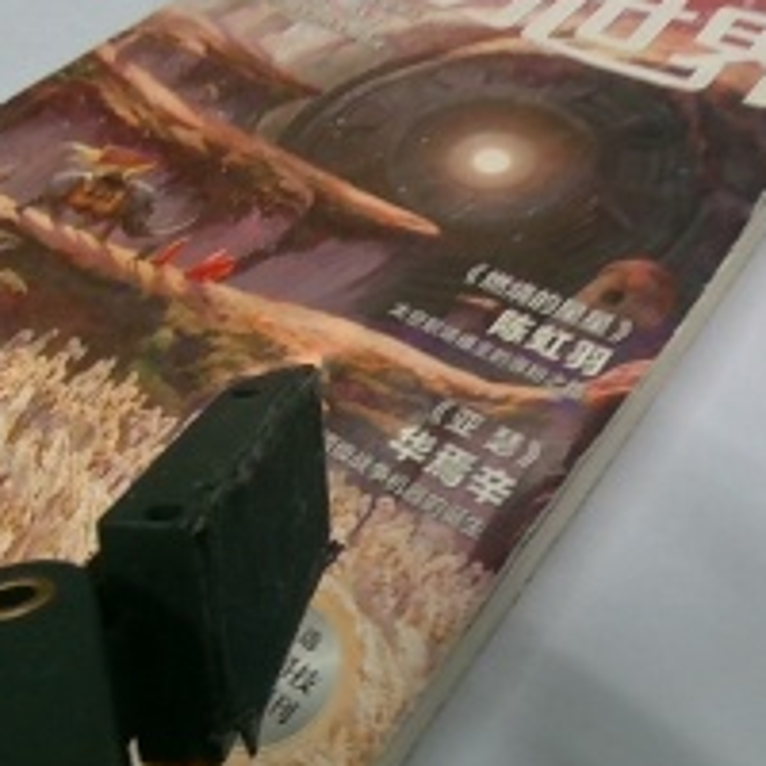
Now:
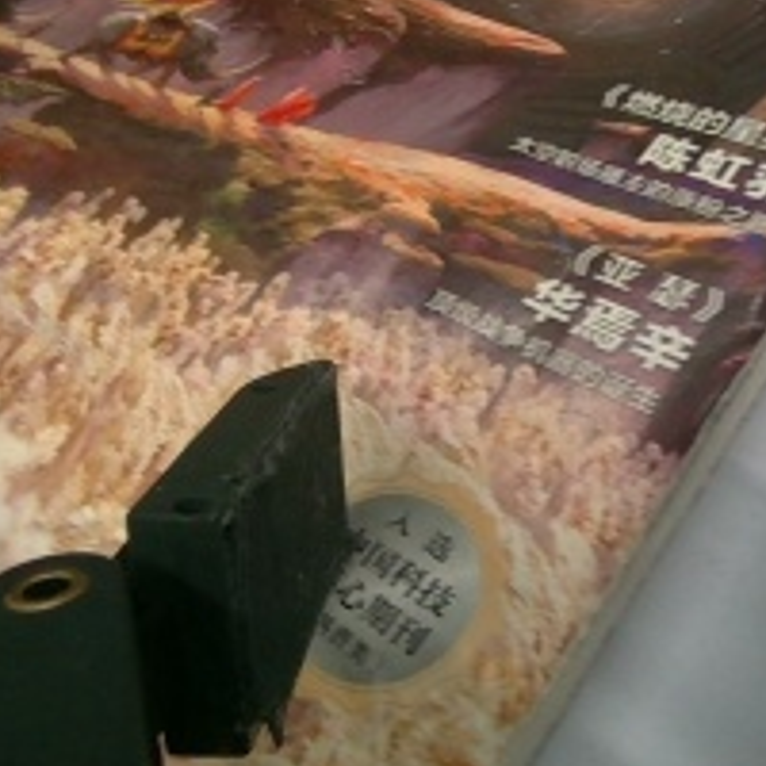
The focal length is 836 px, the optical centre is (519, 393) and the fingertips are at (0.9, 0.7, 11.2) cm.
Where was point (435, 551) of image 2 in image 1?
[307, 643]
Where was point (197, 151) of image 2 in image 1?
[132, 300]
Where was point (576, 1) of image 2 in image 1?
[452, 189]
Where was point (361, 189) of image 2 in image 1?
[267, 342]
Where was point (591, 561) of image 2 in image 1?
[423, 652]
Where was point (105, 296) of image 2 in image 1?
[48, 424]
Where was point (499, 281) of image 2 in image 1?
[373, 426]
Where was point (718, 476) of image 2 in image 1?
[530, 587]
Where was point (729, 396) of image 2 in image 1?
[534, 528]
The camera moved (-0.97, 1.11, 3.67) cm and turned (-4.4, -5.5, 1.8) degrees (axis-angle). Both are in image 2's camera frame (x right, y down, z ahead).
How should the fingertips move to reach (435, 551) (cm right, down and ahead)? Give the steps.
Match in image 1: (307, 643)
Lens distortion: small
Corrected for the turn = (307, 643) rotated by (4.4, 5.5, -1.8) degrees = (401, 576)
Shift in x = 401 - 435 = -34 px
Pixels from centre = 401 - 519 = -118 px
Depth = (focal length * move right - pixels from centre * move ahead) / shift = (836 * (-0.97) - (-118) * 3.67) / (-34) = (-810.92 - (-433.06)) / (-34) = -377.86 / (-34) = 11.1 cm
Right of the camera = (x - centre x) * depth / focal length = (435 - 519) * 11.1 / 836 = -1.1 cm
Down from the camera = (y - centre y) * depth / focal length = (551 - 393) * 11.1 / 836 = 2.1 cm
From the fingertips = (right, down, depth) - fingertips = (-1.1, 2.1, 11.1) - (0.9, 0.7, 11.2) = (-2.0, 1.4, -0.1) cm
Would closing now pinch that exact spot? maybe
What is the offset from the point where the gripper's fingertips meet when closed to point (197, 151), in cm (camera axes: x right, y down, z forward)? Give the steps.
Match in image 1: (132, 300)
Lens distortion: small
Corrected for the turn = (132, 300) rotated by (4.4, 5.5, -1.8) degrees = (218, 250)
Shift in y = 250 - 151 = 99 px
Pixels from centre = 250 - 393 = -143 px
Depth = (focal length * move down - pixels from centre * move ahead) / shift = (836 * 1.11 - (-143) * 3.67) / 99 = (927.96 - (-524.81)) / 99 = 1452.77 / 99 = 14.7 cm
Right of the camera = (x - centre x) * depth / focal length = (197 - 519) * 14.7 / 836 = -5.7 cm
Down from the camera = (y - centre y) * depth / focal length = (151 - 393) * 14.7 / 836 = -4.3 cm
From the fingertips = (right, down, depth) - fingertips = (-5.7, -4.3, 14.7) - (0.9, 0.7, 11.2) = (-6.6, -5.0, 3.5) cm
Would closing now pinch that exact spot? no
